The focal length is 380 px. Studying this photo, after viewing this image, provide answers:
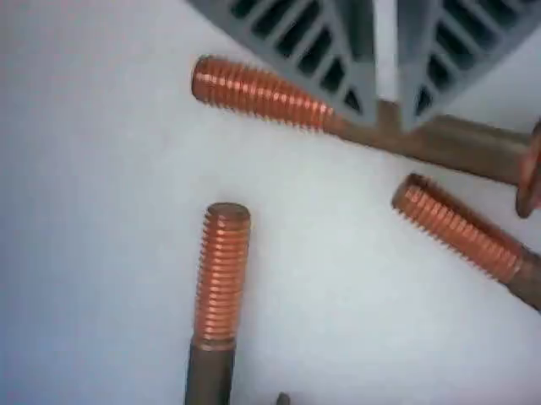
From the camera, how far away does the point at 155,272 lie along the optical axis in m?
0.171

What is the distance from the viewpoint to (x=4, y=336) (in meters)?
0.159

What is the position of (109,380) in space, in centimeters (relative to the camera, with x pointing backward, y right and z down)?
(-15.6, -6.5, 7.3)

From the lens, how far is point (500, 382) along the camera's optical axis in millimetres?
162

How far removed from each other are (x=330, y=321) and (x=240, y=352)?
4.1 cm

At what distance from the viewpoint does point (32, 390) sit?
0.502 ft

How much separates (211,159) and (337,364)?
0.112 meters

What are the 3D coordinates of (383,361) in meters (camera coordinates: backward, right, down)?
(-0.163, 0.048, 0.068)

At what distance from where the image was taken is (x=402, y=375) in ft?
0.530

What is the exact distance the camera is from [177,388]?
0.157 m

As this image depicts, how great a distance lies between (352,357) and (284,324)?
0.105 ft

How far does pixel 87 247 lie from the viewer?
17.4 cm

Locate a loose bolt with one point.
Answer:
(263, 92)

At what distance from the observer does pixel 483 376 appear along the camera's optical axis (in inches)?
6.42
